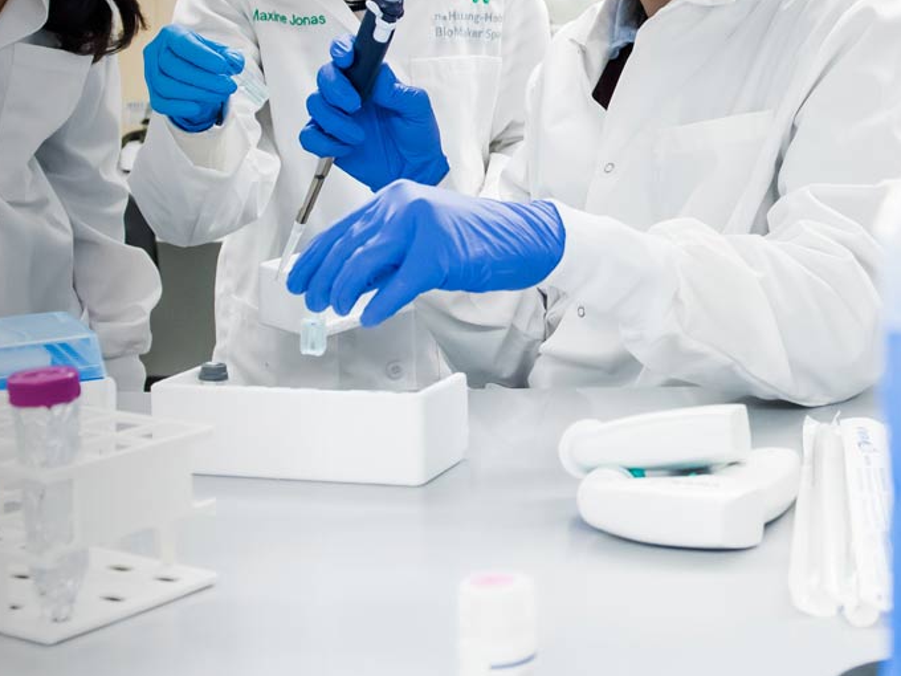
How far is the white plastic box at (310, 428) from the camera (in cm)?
129.1
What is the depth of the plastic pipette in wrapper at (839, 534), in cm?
107.5
